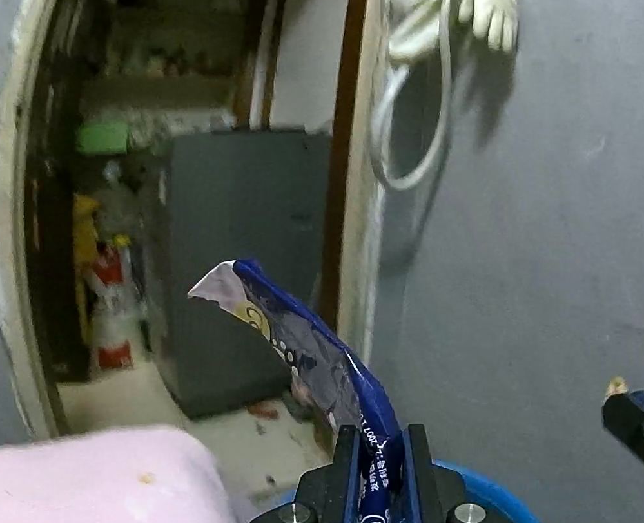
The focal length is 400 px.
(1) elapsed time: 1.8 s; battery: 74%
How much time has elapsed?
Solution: The elapsed time is 1.8 seconds.
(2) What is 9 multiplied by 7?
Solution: 9 multiplied by 7 is 63.
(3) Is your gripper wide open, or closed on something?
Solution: Closed on a wrapper
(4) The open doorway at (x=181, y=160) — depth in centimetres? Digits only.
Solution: 97.0
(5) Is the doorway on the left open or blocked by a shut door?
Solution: The doorway is open, and you can see into the room beyond it.
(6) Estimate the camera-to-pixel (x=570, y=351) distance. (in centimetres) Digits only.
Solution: 54.6
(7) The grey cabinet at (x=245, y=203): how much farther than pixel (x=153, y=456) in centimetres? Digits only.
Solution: 82.3
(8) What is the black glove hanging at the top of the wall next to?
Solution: The glove hanging at the top of the wall is white rather than black, and it is next to a looped pale hose or cord.
